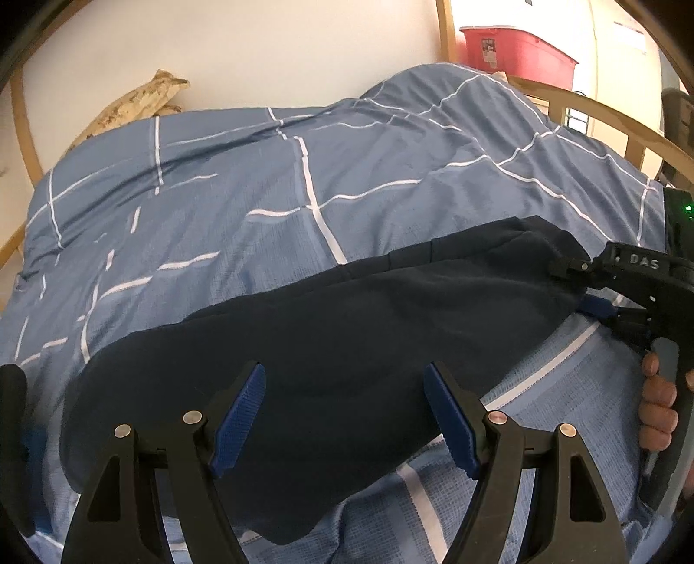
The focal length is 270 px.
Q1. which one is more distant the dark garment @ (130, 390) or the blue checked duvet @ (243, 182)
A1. blue checked duvet

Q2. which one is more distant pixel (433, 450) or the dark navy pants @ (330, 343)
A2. dark navy pants @ (330, 343)

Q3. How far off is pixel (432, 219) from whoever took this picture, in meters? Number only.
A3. 0.261

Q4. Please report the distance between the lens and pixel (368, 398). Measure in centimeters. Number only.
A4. 13.2

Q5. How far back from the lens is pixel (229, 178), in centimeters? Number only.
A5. 33.2

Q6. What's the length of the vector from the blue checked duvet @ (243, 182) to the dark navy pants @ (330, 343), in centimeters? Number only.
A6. 28.4

